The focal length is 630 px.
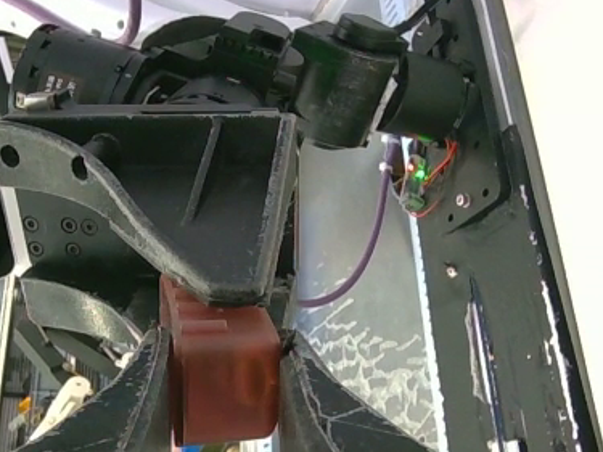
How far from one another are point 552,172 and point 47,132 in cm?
32.7

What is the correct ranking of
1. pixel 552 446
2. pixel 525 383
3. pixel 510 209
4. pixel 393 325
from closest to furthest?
pixel 552 446
pixel 525 383
pixel 510 209
pixel 393 325

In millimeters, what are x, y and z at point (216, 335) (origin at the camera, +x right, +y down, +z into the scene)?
(-17, 22, 125)

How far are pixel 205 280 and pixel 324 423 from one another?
55 mm

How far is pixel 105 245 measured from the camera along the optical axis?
0.218 metres

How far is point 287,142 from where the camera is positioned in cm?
18.3

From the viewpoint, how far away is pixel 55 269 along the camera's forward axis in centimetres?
22.0

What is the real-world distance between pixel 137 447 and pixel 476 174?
0.419 metres

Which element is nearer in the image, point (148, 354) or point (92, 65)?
point (148, 354)

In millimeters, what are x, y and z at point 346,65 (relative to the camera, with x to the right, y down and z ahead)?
(28, -103, 420)

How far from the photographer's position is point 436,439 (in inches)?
18.40

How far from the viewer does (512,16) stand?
0.474m

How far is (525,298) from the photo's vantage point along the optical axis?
41.4cm

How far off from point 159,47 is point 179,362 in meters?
0.242

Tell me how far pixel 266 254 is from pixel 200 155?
6.3cm

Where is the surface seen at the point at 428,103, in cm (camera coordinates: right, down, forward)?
(9.0, -8.7, 47.0)

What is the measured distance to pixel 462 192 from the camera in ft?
1.567

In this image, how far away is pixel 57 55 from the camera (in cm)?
27.8

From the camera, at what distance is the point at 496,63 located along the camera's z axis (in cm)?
47.9

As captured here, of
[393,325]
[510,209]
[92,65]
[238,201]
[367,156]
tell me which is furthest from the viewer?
[367,156]

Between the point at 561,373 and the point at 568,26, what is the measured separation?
21.8 centimetres

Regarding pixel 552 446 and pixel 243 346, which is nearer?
pixel 243 346

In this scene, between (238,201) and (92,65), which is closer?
(238,201)
